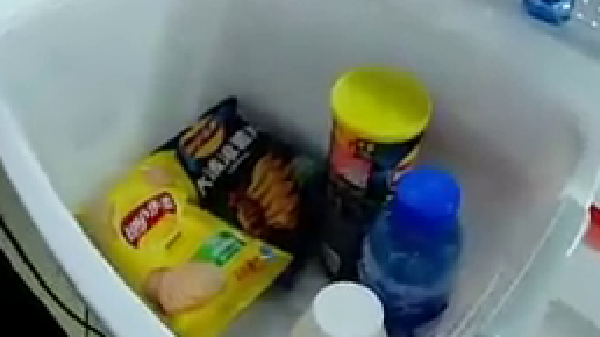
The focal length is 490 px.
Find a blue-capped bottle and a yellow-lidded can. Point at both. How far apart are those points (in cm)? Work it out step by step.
Blue-capped bottle: pixel (410, 254), depth ~ 29.2 cm
Yellow-lidded can: pixel (377, 149), depth ~ 32.7 cm
Difference in the image plane ~ 6.6 cm
Depth difference = 32.7 - 29.2 = 3.5 cm
Total distance = sqrt(difference in the image plane**2 + depth difference**2) = sqrt(6.6**2 + 3.5**2) = 7.5 cm
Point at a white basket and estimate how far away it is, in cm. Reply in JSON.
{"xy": [68, 91], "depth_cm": 38.3}
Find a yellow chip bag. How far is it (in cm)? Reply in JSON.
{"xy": [177, 254], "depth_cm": 38.5}
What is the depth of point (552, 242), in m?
0.235
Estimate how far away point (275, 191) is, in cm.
46.1
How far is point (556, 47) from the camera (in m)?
0.546
